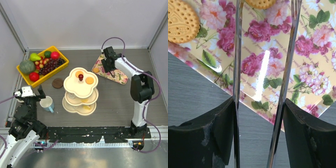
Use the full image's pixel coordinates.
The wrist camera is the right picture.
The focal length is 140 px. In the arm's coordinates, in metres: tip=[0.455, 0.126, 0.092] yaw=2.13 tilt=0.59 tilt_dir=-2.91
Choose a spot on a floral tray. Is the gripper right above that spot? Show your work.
Floral tray: at (324, 45)
Going straight down, the gripper lands at: (250, 81)
Gap right in the image ≈ 0.119 m
Gap up in the image ≈ 0.055 m
Image right, in the arm's axes = (cos(yaw), sin(yaw)) = (cos(2.13), sin(2.13)) = (-0.531, 0.848)
Image up, in the arm's axes = (-sin(yaw), cos(yaw)) = (-0.848, -0.531)
Move = gap right * image right + gap up * image up = 0.119 * (-0.531, 0.848) + 0.055 * (-0.848, -0.531) = (-0.110, 0.072) m
Target = tip + move = (0.455, 0.126) + (-0.110, 0.072) = (0.345, 0.198) m
Length of the move = sqrt((-0.110)^2 + 0.072^2) = 0.131 m
Lined up (within 0.02 m)? 0.131 >= 0.02, so no
